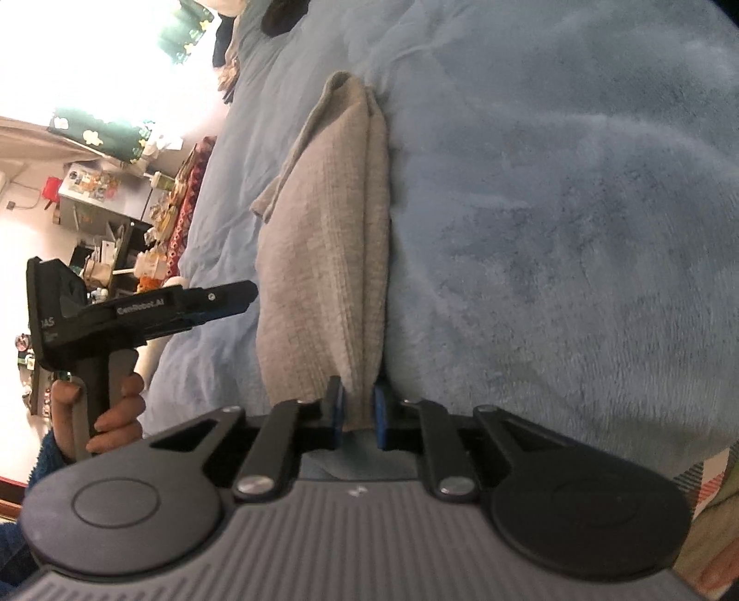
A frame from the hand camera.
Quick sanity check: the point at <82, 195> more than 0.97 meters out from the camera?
Yep
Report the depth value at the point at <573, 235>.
0.094 meters
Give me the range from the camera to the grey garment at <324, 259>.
0.140 meters
